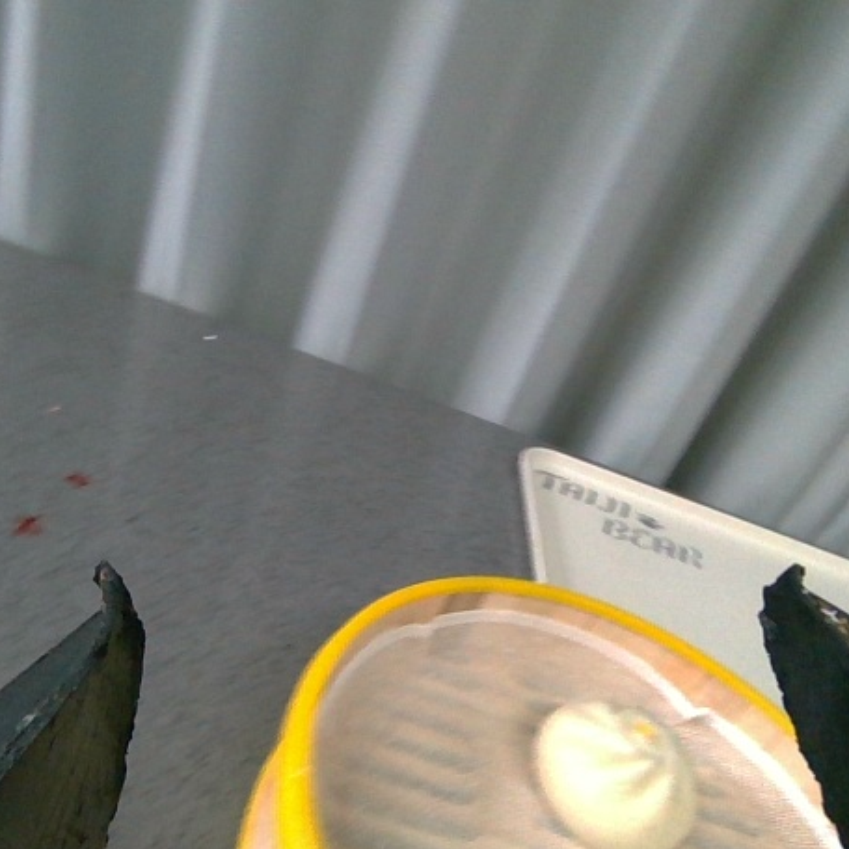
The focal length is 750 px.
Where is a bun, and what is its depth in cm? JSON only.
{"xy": [613, 779], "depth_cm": 25.2}
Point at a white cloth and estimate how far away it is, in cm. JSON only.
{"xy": [414, 747], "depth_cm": 27.1}
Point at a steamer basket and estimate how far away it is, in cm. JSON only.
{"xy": [285, 762], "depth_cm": 20.5}
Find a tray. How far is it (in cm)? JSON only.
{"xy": [751, 559], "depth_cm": 62.5}
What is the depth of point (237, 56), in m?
0.566
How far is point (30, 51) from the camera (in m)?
0.580
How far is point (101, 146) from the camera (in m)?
0.621
